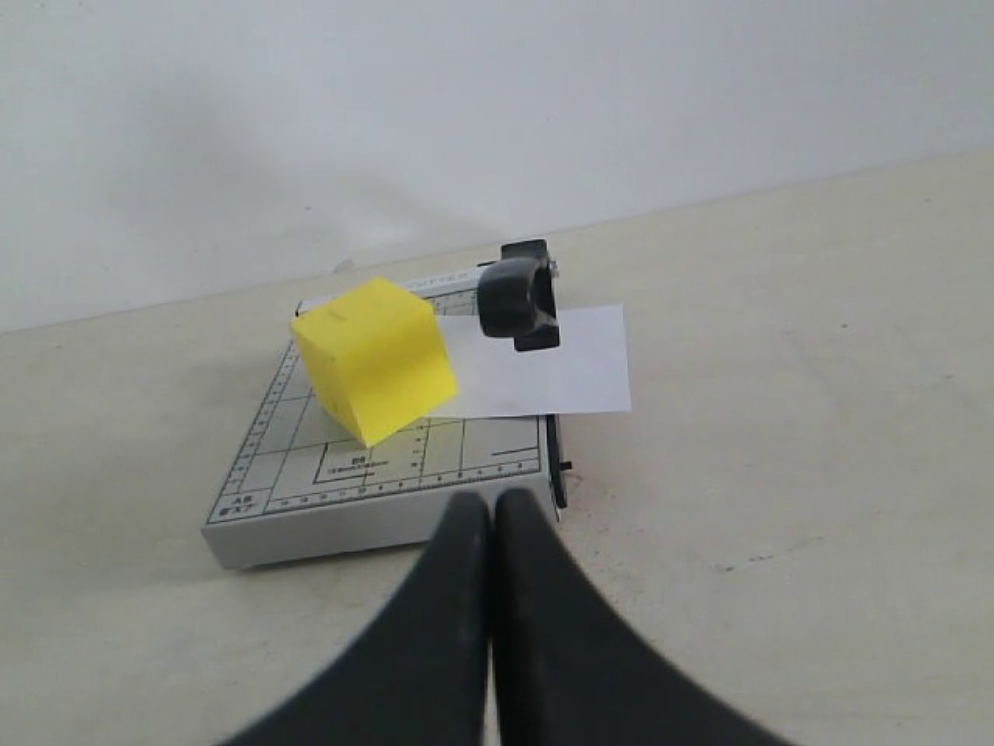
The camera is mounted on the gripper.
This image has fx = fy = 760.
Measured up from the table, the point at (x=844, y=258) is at 0.0 cm.
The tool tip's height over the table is 19.3 cm.
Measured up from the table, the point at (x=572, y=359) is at 4.0 cm.
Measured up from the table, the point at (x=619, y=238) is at 0.0 cm.
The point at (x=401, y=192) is 6.3 cm above the table.
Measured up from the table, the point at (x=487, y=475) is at 3.9 cm.
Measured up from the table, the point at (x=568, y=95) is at 11.5 cm.
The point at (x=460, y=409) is 3.9 cm above the table.
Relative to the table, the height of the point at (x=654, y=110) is 8.8 cm.
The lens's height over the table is 28.0 cm.
